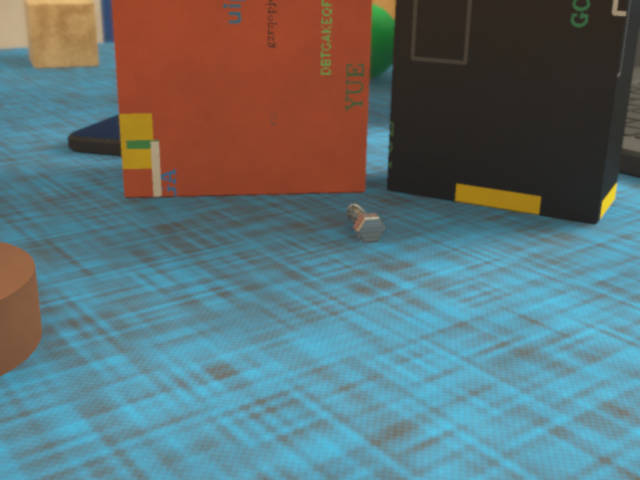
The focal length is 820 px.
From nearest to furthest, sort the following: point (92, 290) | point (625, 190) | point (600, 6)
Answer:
point (92, 290)
point (600, 6)
point (625, 190)

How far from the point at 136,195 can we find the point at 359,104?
0.10 meters

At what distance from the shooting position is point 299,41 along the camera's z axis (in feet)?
1.06

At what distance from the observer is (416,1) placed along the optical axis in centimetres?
32.1

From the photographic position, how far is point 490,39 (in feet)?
1.02

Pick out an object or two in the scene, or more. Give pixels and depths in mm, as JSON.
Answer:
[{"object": "bolt", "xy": [365, 224], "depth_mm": 287}]

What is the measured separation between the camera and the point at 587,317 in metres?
0.23

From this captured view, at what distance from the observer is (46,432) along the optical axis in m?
0.18

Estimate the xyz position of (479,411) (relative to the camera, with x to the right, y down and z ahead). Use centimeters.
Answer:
(3.6, 3.9, 18.7)

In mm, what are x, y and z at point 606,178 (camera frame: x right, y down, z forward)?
(109, -23, 313)

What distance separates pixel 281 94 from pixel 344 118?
0.091ft

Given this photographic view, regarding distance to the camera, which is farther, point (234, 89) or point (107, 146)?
point (107, 146)

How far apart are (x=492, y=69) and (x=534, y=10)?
2.6 cm

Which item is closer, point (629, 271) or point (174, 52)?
point (629, 271)

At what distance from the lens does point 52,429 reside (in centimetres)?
17.7

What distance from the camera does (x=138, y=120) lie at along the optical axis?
0.32m

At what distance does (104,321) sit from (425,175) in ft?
0.53

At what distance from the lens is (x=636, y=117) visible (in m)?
0.45
